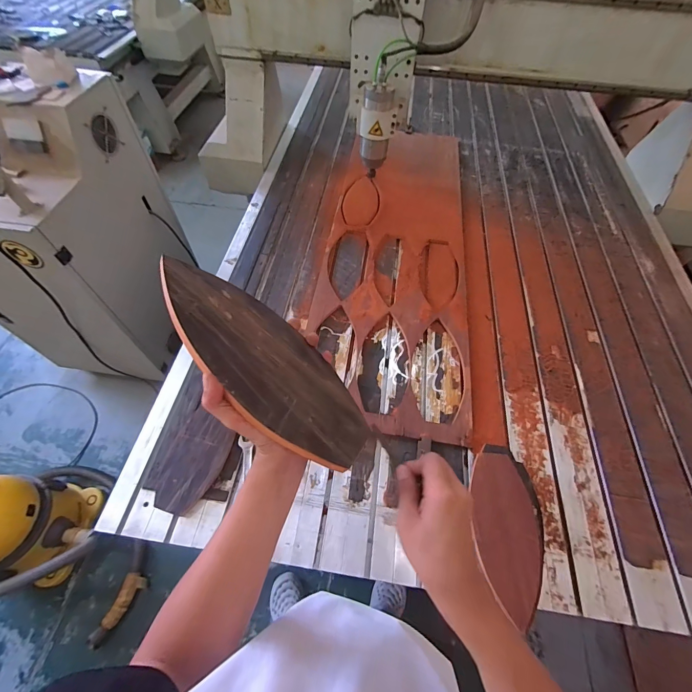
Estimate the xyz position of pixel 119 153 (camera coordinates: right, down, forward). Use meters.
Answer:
(-0.744, -0.632, 1.107)

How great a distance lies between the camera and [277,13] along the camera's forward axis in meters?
1.09

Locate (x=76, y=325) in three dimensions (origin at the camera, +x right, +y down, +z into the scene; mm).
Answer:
(-977, -73, 1222)

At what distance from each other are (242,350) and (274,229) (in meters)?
0.93

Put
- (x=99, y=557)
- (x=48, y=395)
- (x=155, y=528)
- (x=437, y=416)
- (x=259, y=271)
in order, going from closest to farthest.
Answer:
(x=155, y=528) < (x=437, y=416) < (x=259, y=271) < (x=99, y=557) < (x=48, y=395)

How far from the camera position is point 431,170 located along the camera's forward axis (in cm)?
137.7

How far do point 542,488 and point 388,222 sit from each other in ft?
3.01

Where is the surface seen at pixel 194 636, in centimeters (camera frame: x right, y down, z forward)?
(-14.0, 26.9, 31.2)

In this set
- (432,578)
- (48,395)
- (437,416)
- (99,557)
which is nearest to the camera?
(432,578)

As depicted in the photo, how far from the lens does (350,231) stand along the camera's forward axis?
1.17 metres

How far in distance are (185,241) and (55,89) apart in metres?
0.63

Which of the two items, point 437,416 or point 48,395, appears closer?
point 437,416

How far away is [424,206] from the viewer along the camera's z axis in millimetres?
1233

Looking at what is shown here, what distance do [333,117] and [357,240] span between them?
2.902 ft

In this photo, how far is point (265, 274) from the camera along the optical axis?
41.83 inches

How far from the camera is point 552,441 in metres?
0.80

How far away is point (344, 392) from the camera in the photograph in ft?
1.30

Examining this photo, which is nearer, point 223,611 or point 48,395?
point 223,611

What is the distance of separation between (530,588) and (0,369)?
7.839ft

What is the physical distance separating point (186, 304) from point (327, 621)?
39.7cm

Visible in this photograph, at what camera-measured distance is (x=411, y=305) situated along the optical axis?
99.4cm

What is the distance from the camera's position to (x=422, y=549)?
1.024 feet

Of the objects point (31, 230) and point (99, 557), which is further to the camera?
point (99, 557)
